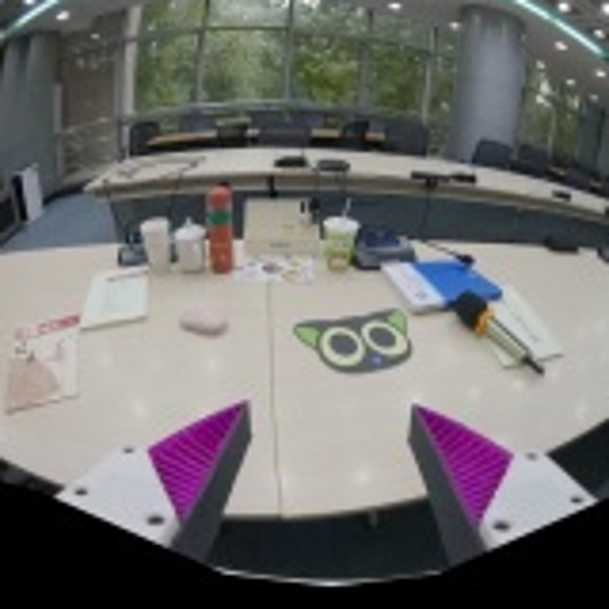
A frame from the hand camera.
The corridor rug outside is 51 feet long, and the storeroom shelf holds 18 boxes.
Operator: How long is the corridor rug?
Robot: 51 feet
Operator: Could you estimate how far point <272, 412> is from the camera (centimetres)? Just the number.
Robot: 52.4
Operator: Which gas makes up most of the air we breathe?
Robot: Nitrogen
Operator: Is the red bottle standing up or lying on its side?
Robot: Standing upright
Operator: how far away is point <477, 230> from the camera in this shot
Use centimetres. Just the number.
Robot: 265.1
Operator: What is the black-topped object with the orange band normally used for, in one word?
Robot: Amplification
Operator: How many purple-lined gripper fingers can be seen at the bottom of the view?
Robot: There are two purple-lined gripper fingers.
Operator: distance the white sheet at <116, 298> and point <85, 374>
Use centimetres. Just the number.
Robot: 25.2
